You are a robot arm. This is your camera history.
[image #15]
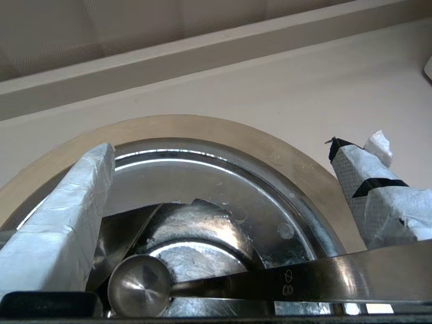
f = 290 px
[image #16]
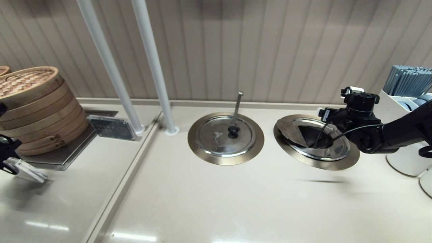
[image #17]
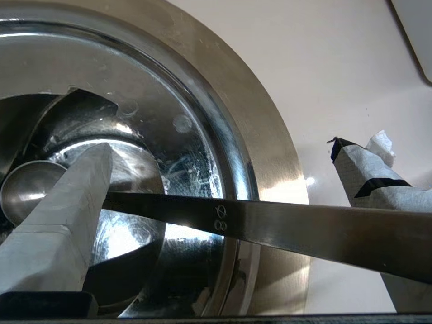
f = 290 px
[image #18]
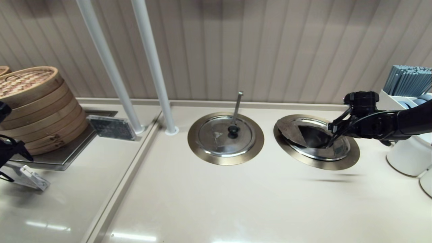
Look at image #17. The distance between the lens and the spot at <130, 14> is one hundred sixty-seven millimetres.
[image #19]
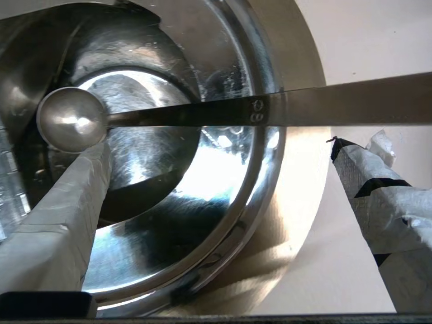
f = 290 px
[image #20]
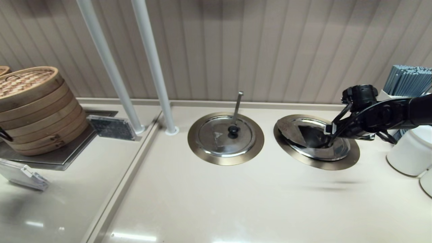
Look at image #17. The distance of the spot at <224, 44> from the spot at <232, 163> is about seventy-four millimetres.
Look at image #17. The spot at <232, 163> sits one hundred sixty-four millimetres from the camera.
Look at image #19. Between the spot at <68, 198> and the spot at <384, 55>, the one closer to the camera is the spot at <68, 198>.
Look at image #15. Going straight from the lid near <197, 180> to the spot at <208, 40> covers one hundred thirty-five millimetres.
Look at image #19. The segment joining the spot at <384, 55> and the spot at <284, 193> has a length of one hundred twenty-three millimetres.
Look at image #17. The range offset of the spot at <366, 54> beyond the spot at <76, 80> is fifty-two millimetres.
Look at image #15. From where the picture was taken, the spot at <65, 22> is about two hundred thirty millimetres away.
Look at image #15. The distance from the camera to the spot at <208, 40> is two hundred sixty-five millimetres.
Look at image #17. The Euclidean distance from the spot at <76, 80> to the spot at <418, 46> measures two hundred twenty-eight millimetres.
